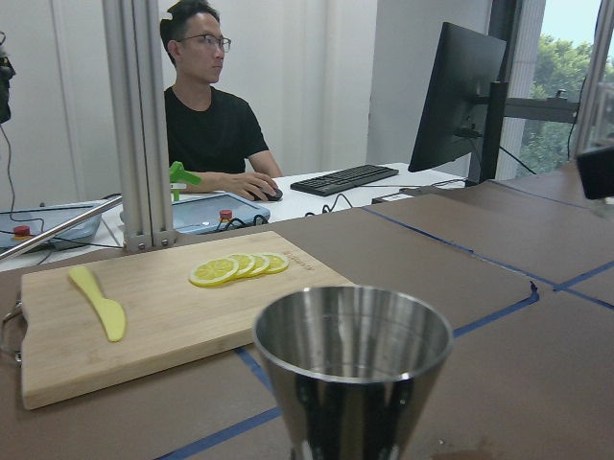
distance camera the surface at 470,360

41.2 cm

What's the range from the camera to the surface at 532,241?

71.3 cm

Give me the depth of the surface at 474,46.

104.1 cm

